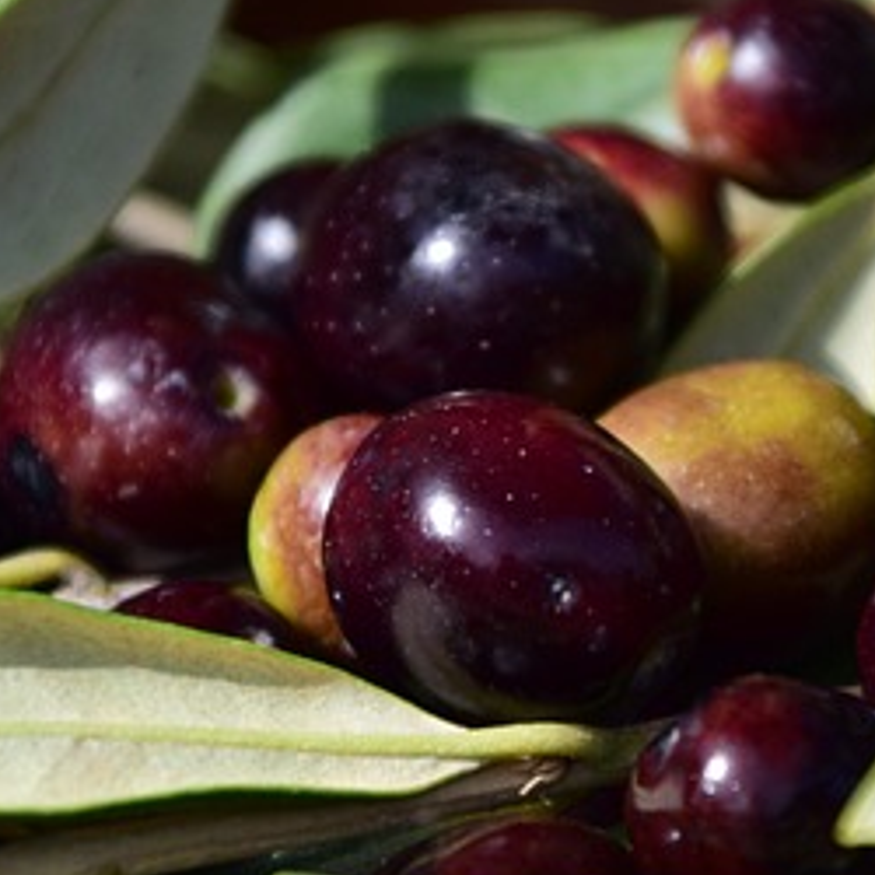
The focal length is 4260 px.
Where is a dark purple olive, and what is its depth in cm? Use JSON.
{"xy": [509, 561], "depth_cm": 19.8}
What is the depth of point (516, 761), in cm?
20.4
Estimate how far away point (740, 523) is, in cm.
21.3
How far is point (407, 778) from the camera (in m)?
0.200
